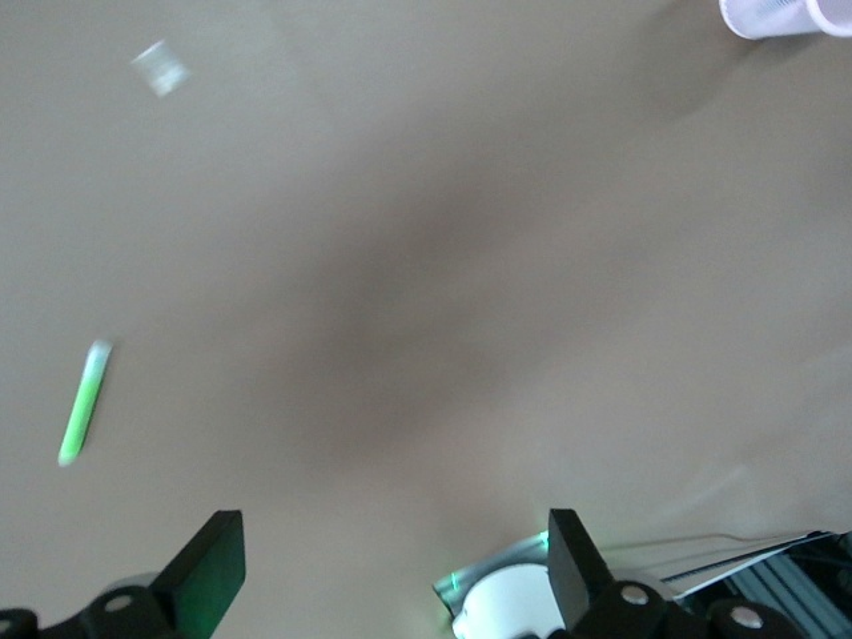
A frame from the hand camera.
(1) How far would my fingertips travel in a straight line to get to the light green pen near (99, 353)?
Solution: Something like 43cm.
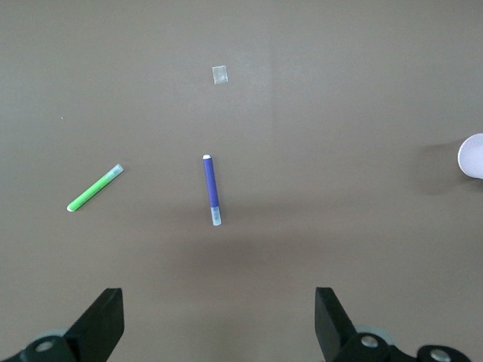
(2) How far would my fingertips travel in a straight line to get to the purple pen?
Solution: Something like 44cm.
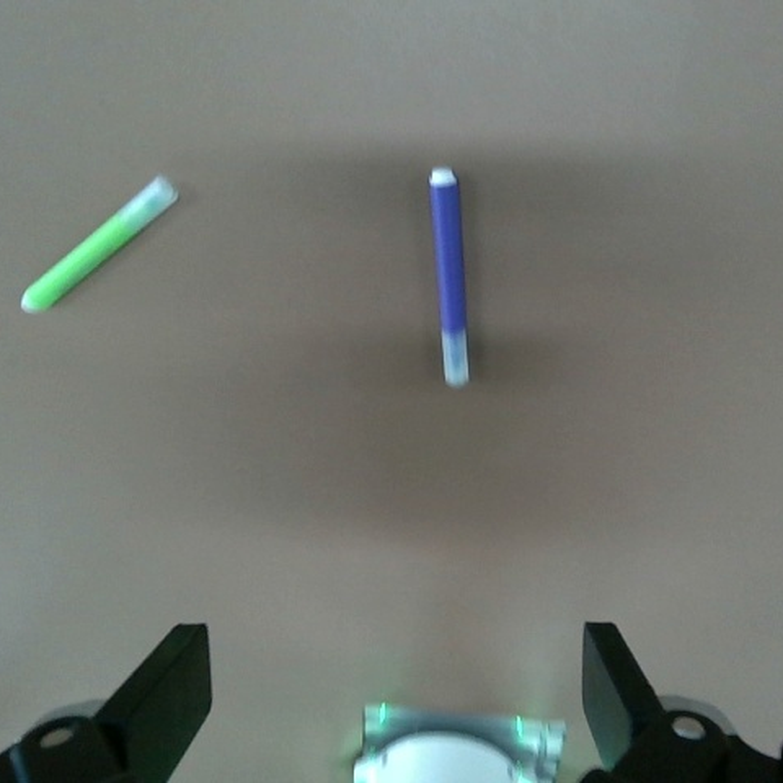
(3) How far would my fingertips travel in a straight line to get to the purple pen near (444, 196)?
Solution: Something like 26cm.
